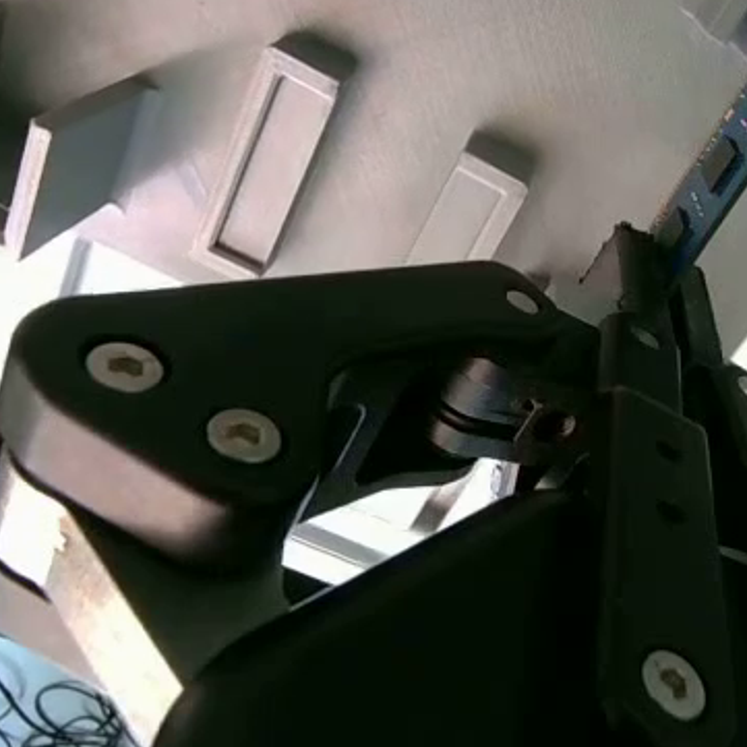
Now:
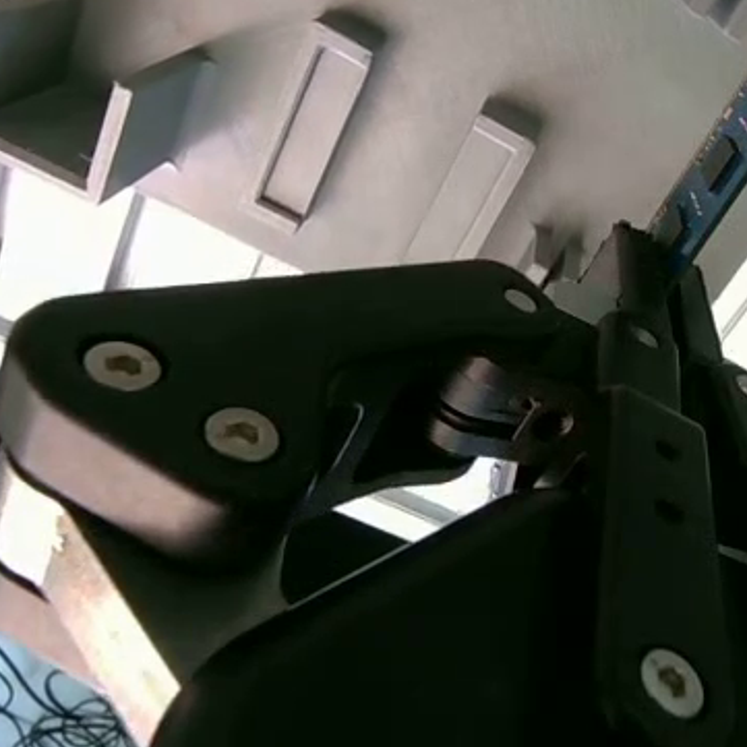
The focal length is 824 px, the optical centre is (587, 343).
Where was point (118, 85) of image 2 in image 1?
[35, 124]
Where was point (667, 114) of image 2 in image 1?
[680, 149]
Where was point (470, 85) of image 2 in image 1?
[454, 119]
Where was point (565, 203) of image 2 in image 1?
[562, 247]
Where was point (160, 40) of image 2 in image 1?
[96, 66]
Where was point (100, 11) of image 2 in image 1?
[25, 33]
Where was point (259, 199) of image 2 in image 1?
[213, 246]
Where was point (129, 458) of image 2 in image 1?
on the gripper
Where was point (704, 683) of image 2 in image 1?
on the gripper
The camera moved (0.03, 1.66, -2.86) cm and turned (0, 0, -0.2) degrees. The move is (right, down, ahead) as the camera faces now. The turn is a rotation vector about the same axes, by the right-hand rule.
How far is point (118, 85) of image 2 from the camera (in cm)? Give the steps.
In image 1: (35, 124)
Lens distortion: too large to triangulate
Estimated depth ≈ 18.5 cm
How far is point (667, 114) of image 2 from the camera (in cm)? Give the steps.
In image 1: (680, 149)
Lens distortion: small
With the camera's turn undone = (680, 149) rotated by (0, 0, 0.2) degrees = (681, 149)
Disparity in y = 149 - 114 = 35 px
Pixels from centre = 149 - 343 = -194 px
Depth = (focal length × move down - pixels from centre × move ahead) / disparity = (824 × 1.66 - (-194) × (-2.86)) / 35 = (1367.84 - 554.84) / 35 = 813 / 35 = 23.2 cm
